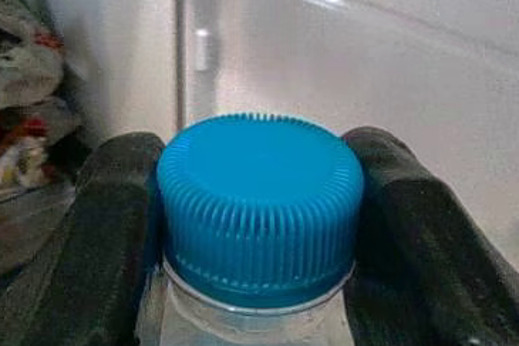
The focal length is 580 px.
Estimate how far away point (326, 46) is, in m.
0.334
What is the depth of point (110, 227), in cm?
6.7
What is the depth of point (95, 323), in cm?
5.7
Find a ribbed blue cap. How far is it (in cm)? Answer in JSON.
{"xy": [260, 190], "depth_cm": 7.3}
